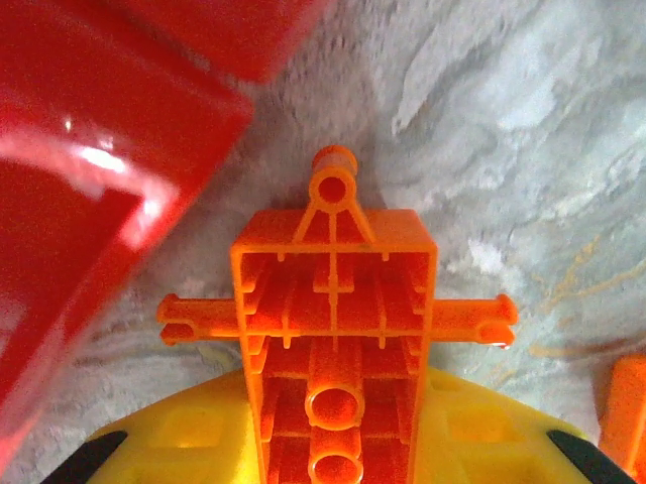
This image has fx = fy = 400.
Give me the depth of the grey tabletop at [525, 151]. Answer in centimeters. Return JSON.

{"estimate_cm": 7.6}

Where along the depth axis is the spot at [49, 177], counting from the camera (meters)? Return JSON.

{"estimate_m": 0.079}

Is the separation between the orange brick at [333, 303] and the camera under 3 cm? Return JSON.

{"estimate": false}

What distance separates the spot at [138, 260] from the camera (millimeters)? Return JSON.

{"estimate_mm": 88}

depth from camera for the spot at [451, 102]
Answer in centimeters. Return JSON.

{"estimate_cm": 7.3}

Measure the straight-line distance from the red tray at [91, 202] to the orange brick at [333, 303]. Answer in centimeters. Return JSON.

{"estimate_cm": 5.7}

